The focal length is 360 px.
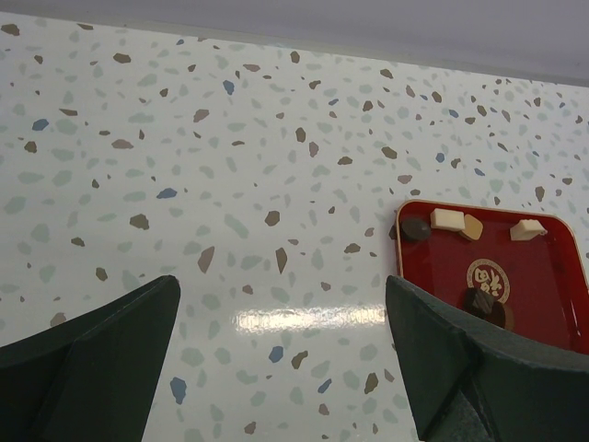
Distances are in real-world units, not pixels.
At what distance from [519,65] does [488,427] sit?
0.651 metres

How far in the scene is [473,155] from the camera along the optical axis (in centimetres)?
47.3

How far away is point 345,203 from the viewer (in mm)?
404

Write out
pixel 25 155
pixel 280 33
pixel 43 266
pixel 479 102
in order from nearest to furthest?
1. pixel 43 266
2. pixel 25 155
3. pixel 280 33
4. pixel 479 102

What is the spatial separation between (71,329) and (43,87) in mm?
396

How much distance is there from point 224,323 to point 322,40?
15.38 inches

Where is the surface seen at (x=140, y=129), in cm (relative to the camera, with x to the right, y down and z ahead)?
(-17.1, -10.1, 38.1)

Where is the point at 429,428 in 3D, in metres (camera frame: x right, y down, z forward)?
(0.037, 0.058, 0.101)

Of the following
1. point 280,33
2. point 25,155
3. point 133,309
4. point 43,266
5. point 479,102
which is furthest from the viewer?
point 479,102

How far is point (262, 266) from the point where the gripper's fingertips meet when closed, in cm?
21.3

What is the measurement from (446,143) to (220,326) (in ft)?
1.186

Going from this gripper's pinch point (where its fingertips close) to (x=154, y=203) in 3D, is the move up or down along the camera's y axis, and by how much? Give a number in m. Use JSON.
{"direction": "up", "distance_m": 0.044}

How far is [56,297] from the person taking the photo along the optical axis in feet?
1.011

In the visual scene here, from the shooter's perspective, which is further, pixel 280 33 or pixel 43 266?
pixel 280 33

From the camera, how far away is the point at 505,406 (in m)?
0.065

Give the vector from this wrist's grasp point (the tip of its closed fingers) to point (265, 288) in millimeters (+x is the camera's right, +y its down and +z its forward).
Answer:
(-26, 39, 203)

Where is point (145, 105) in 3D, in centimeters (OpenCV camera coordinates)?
(-17.1, -13.1, 39.3)

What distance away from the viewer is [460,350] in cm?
8.2

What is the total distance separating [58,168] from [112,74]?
0.419 feet

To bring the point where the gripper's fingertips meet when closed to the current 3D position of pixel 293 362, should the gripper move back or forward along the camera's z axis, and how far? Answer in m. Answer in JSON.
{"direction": "forward", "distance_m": 0.184}

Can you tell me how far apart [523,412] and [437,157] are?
0.436 metres

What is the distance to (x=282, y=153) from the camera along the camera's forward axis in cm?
40.9

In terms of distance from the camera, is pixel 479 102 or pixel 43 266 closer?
pixel 43 266

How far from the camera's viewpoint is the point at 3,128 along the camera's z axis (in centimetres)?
34.9

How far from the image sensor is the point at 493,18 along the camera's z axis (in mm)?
487

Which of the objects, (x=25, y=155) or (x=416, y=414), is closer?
(x=416, y=414)

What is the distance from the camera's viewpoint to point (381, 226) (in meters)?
0.404
